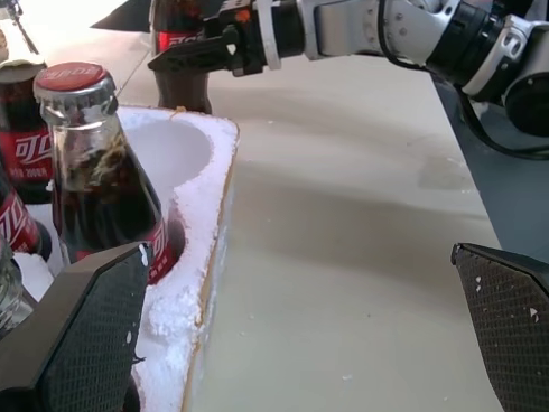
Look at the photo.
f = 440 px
I need to know if point (215, 371) is closer than 11 cm to the camera. Reply YES or NO.
=> NO.
I'd like to know how much farther point (396, 184) is than point (77, 395) from where the camera is. [cm]
=> About 36.0 cm.
Point (345, 187) and point (306, 9): which is further from the camera?
=> Point (345, 187).
Depth of point (320, 148) from the viewer in cm?
=> About 45.8 cm.
Looking at this photo, what's the depth of point (496, 316) in cm?
=> About 8.5 cm.
What's the as-the-crow-flies distance from point (320, 148) to point (306, 9) in cm?
=> About 14.2 cm.
Distance between point (345, 187) and point (396, 184) please
[cm]
=> About 5.1 cm.
